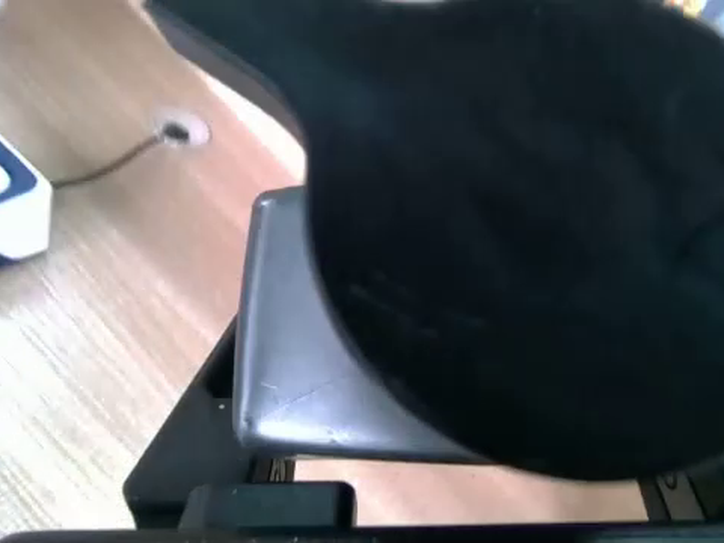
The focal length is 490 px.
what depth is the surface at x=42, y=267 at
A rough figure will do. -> 35 cm
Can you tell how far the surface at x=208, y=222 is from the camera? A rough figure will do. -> 44 cm
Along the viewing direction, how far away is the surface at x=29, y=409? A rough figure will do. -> 30 cm
